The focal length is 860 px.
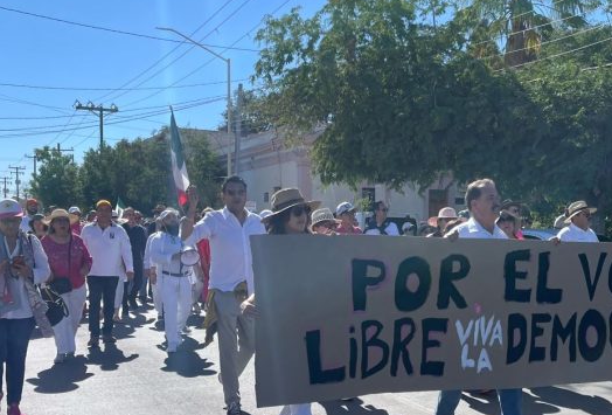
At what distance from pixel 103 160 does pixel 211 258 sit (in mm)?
47507

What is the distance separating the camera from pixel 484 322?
5641 mm

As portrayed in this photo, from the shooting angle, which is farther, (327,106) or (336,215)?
(327,106)

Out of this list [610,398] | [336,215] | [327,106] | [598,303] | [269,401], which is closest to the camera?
[269,401]

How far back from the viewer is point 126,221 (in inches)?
589

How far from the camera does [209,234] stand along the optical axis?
6.55m

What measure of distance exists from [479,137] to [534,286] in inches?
489

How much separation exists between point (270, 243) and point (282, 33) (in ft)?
54.3

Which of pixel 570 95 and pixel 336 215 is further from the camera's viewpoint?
pixel 570 95

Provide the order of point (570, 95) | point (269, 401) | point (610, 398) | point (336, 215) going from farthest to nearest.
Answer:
1. point (570, 95)
2. point (336, 215)
3. point (610, 398)
4. point (269, 401)

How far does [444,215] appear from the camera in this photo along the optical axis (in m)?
9.98

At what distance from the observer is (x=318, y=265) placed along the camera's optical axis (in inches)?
202

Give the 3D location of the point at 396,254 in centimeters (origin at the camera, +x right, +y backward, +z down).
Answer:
(57, -537, 29)

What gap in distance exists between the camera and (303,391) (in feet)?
16.4

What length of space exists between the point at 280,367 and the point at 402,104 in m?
14.2

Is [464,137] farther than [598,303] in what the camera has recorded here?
Yes

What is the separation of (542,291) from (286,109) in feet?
53.6

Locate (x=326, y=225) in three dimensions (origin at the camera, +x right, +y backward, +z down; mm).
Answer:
(176, -7378, 150)

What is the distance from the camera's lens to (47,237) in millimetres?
9605

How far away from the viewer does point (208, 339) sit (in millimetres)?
6770

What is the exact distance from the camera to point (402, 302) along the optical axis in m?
5.38

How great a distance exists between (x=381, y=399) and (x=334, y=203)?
3016cm

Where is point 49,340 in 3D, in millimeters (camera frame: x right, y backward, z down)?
(-3545, -12111, 1851)
